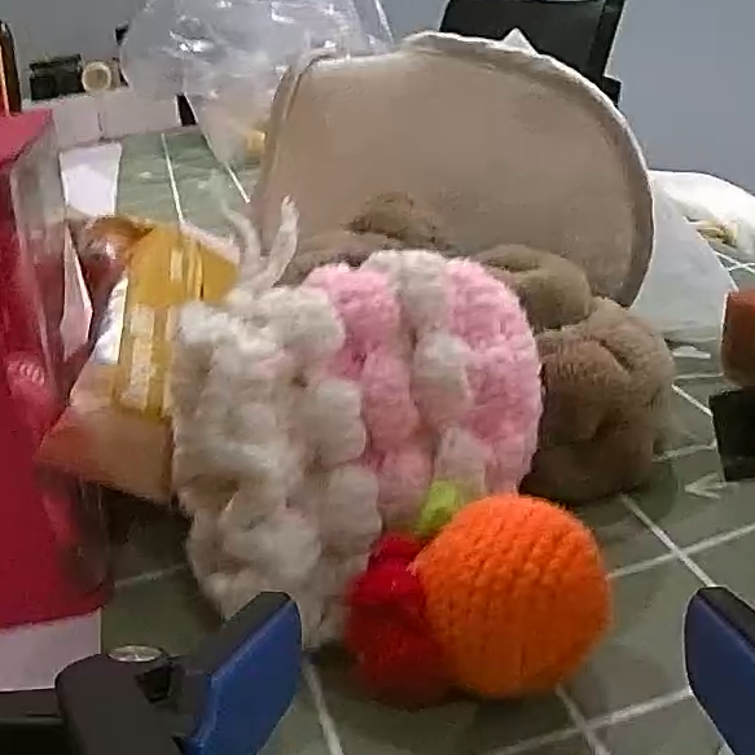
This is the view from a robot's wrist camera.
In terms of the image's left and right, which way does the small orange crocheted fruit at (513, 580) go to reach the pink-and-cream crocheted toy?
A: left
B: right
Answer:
A
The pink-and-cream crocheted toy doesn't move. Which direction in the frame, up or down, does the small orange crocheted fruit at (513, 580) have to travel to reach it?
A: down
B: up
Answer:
B
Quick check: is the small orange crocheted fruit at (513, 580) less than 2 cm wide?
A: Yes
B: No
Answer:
B
